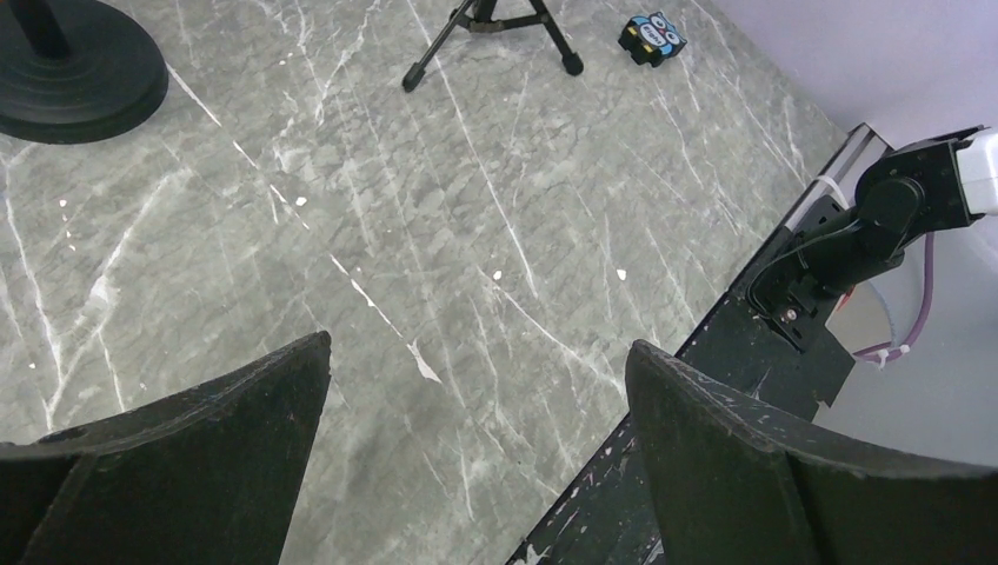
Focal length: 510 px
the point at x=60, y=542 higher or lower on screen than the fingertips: lower
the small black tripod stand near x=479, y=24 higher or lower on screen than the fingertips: higher
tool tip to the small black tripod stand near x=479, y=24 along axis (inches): 15.3
